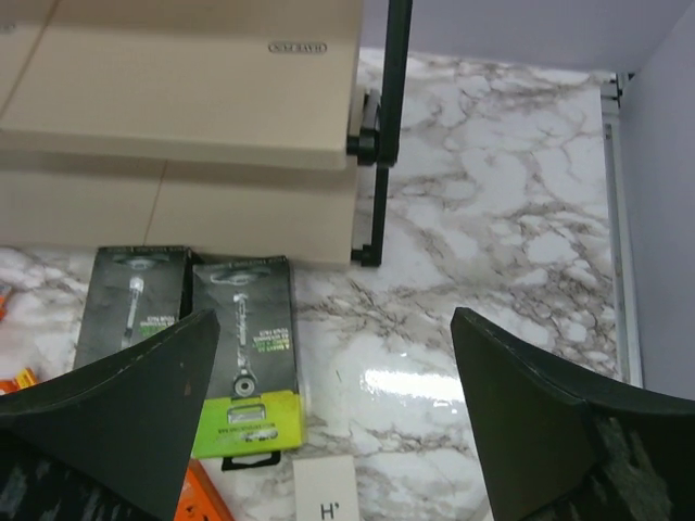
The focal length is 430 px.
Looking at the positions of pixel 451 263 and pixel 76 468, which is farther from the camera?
pixel 451 263

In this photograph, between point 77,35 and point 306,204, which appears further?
point 306,204

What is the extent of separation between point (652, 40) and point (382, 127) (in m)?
0.480

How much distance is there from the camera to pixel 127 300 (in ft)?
1.380

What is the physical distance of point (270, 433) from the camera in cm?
37.8

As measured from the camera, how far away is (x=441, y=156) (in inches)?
21.03

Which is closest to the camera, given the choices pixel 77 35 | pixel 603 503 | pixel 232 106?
pixel 603 503

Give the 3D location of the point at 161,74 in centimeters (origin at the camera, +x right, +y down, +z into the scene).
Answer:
(-13.0, -13.0, 29.1)

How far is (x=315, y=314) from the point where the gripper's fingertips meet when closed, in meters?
0.323

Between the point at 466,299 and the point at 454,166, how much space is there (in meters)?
0.170

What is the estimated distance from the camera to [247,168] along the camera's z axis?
1.647ft

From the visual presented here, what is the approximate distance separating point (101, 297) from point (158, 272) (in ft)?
0.196

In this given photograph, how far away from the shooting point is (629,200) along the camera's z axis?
1.703 ft

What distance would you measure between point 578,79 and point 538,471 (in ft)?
2.073

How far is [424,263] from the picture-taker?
1.596 feet

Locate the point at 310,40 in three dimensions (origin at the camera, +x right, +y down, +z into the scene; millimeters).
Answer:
(-29, -158, 300)

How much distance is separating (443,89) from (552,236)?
24.2 centimetres

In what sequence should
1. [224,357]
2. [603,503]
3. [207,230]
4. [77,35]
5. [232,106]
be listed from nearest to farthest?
[603,503]
[232,106]
[77,35]
[224,357]
[207,230]

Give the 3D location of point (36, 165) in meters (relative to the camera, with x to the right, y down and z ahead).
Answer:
(-0.379, -0.117, 0.508)

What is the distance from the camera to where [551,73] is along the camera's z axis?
57.8 centimetres

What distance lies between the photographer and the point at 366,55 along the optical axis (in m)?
0.591

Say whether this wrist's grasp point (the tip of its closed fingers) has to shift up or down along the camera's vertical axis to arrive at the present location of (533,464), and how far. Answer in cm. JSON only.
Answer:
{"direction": "down", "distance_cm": 2.1}

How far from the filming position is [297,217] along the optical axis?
0.478 m

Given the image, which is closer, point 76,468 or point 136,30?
point 76,468

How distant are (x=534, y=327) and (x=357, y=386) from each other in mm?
202

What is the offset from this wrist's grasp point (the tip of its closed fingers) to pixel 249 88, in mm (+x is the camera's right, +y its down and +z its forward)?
(-62, -137, 137)

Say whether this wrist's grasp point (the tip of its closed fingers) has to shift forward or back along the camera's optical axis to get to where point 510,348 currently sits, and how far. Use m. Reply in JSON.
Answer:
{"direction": "back", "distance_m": 0.047}
